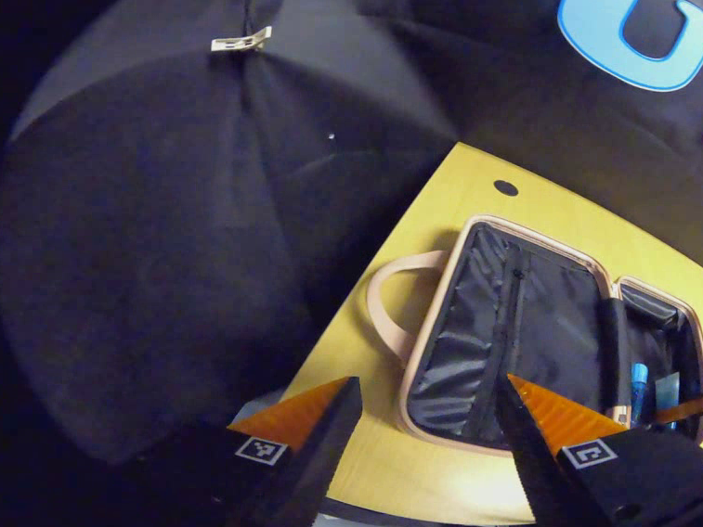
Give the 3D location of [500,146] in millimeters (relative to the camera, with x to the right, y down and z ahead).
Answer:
(310, -295, 541)

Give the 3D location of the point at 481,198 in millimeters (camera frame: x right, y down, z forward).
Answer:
(232, -137, 489)

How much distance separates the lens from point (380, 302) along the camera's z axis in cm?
31.7

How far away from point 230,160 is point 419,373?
42.0 centimetres

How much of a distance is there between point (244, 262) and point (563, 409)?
0.481m

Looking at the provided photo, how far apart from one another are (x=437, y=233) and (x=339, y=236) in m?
0.281

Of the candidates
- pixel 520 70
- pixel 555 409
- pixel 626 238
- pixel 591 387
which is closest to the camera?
pixel 555 409

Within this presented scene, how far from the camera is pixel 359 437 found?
0.241 m

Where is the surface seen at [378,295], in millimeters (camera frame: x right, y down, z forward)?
(28, 39, 320)

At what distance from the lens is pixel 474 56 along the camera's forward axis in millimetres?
376

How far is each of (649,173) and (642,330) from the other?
382 millimetres

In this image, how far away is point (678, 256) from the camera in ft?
1.368

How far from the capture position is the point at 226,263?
0.451 metres

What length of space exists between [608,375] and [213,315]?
556mm

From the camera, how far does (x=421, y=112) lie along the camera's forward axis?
0.547 metres

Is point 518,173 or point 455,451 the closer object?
point 455,451

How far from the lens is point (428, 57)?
424 mm

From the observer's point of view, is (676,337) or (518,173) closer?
(676,337)

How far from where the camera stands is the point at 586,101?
0.324m

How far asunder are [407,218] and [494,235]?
13.7 centimetres

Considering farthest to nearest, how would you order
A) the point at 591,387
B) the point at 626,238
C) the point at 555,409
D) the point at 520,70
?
the point at 626,238 > the point at 520,70 > the point at 591,387 > the point at 555,409

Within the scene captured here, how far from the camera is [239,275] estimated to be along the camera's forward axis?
475 millimetres

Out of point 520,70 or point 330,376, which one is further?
point 520,70
